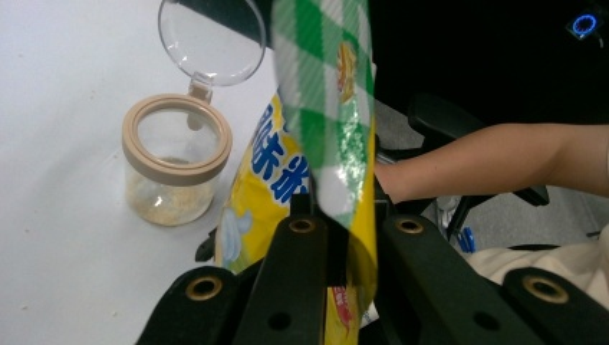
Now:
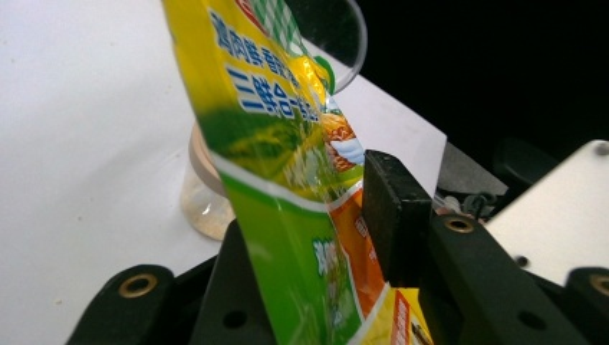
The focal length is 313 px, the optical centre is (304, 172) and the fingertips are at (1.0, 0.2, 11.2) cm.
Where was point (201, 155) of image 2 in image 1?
[138, 154]
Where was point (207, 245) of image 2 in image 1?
[160, 232]
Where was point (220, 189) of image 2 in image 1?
[164, 180]
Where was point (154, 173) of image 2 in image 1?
[94, 176]
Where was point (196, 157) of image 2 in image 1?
[132, 156]
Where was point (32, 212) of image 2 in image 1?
out of view
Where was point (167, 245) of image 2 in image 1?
[121, 239]
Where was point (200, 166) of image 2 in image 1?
[139, 163]
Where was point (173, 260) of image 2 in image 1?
[128, 252]
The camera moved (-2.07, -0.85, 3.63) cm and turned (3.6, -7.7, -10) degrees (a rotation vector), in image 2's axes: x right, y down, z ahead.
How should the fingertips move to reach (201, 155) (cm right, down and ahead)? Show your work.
Match in image 1: (138, 154)
Lens distortion: small, but the shift is too small to rely on once the turn is undone
Depth by eye ~ 19.4 cm
Right of the camera = (x - centre x) * depth / focal length = (201 - 304) * 19.4 / 313 = -6.4 cm
Down from the camera = (y - centre y) * depth / focal length = (155 - 172) * 19.4 / 313 = -1.1 cm
Offset = (right, down, depth) - fingertips = (-6.4, -1.1, 19.4) - (1.0, 0.2, 11.2) = (-7.4, -1.3, 8.2) cm
Is that point where the fingertips would close? no
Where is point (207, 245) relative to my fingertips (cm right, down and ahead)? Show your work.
Match in image 1: (160, 232)
Lens distortion: small
With the camera's turn undone = (160, 232) rotated by (-3.6, 7.7, 10) degrees = (197, 227)
Parallax in y = 227 - 245 = -18 px
Pixels from centre = 227 - 172 = 55 px
Depth = (focal length * move down - pixels from centre * move ahead) / parallax = (313 * (-0.85) - 55 * 3.63) / (-18) = (-266.05 - 199.65) / (-18) = -465.7 / (-18) = 25.9 cm
Right of the camera = (x - centre x) * depth / focal length = (207 - 304) * 25.9 / 313 = -8.0 cm
Down from the camera = (y - centre y) * depth / focal length = (245 - 172) * 25.9 / 313 = 6.0 cm
Offset = (right, down, depth) - fingertips = (-8.0, 6.0, 25.9) - (1.0, 0.2, 11.2) = (-9.0, 5.8, 14.7) cm
Is that point where the fingertips would close? no
